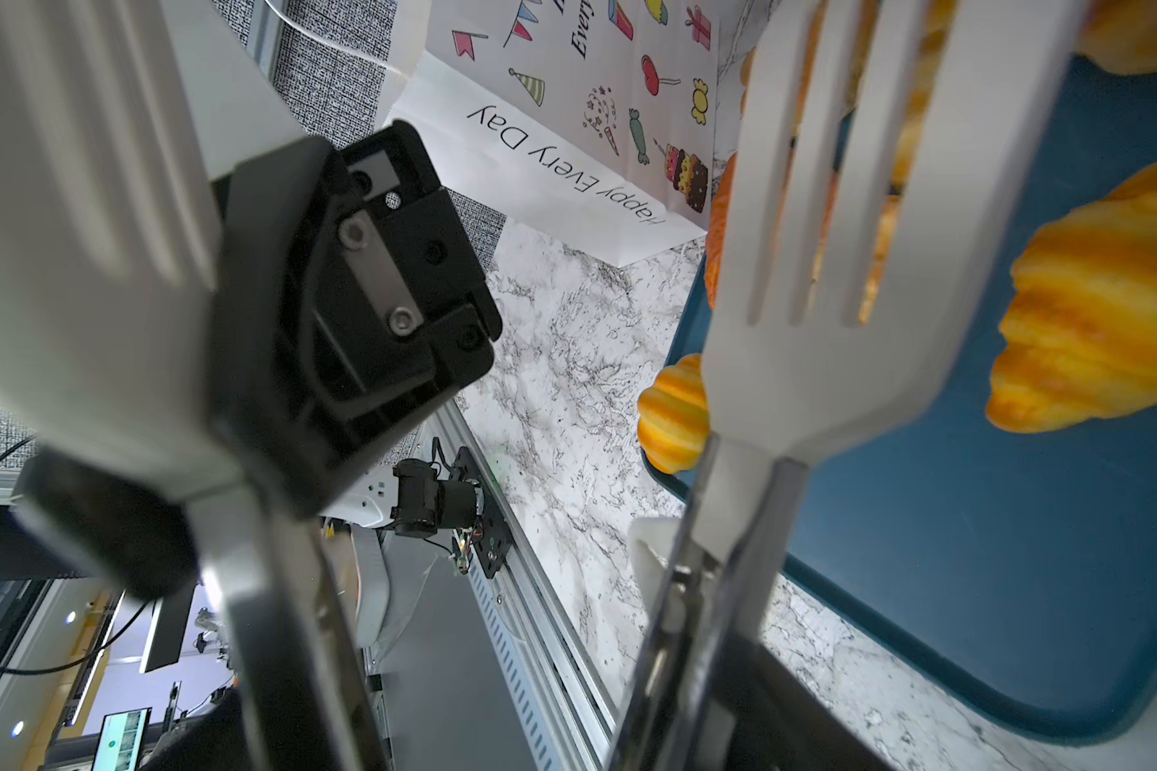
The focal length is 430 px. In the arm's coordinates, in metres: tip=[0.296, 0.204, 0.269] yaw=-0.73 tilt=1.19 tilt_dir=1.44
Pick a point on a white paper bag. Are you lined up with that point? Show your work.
White paper bag: pixel (559, 97)
Spot straight below the gripper: (905, 585)
Gap right in the picture ≈ -0.058 m
Gap up in the picture ≈ 0.279 m
Picture right, in the arm's axes = (cos(yaw), sin(yaw)) = (cos(-0.73), sin(-0.73)) = (0.745, -0.667)
Picture up, in the arm's axes = (-sin(yaw), cos(yaw)) = (0.667, 0.745)
Move = gap right × picture right + gap up × picture up = -0.058 × (0.745, -0.667) + 0.279 × (0.667, 0.745) = (0.143, 0.247) m
Goal = tip + move = (0.296, 0.204) + (0.143, 0.247) = (0.439, 0.451) m
Distance to move = √(0.143² + 0.247²) = 0.285 m
Lined up (within 0.02 m)? 0.285 ≥ 0.02, so no
